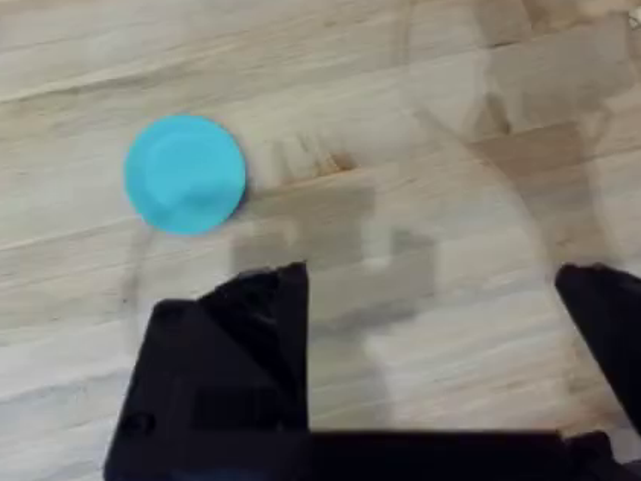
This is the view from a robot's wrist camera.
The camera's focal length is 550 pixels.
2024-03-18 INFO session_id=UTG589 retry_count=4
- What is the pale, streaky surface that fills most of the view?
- It looks like a wooden tabletop or floor with visible grain.
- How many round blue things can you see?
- Just one
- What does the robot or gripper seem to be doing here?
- Possibly reaching for a round disc
- Distance of the turquoise plate at (184, 174) from the lens (inches)? Reply in plain English.
- About 21.1 inches.
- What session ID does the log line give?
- UTG589
- what is distance of the point at (428, 111) to the camera
I need it in inches. Reply in plain English.
- 22.1 inches, roughly.
- what depth is the point at (11, 394) at
I need it in inches. Reply in plain English.
- Around 20.7 inches.
